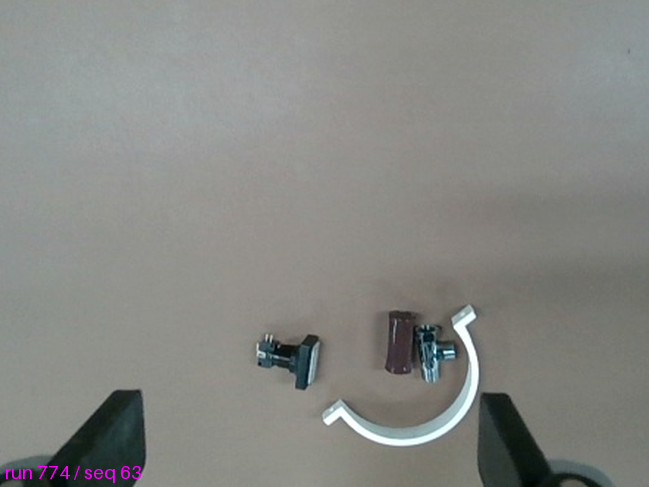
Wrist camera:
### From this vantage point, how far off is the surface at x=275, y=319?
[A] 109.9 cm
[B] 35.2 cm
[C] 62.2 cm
C

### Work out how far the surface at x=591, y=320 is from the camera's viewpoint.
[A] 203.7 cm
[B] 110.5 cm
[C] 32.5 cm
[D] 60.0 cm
D

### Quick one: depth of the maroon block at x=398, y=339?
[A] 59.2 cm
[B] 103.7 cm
A

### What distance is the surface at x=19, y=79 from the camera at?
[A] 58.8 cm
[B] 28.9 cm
A

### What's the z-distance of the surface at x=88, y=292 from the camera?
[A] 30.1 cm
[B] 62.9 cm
B

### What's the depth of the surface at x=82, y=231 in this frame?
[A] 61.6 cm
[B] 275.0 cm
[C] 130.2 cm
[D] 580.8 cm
A

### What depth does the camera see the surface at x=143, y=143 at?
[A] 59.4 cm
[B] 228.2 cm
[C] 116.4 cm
A

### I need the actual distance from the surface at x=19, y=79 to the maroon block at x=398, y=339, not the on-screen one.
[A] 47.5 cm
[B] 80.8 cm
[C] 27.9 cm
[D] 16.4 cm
A

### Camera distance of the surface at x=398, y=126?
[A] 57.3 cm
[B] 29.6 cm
A

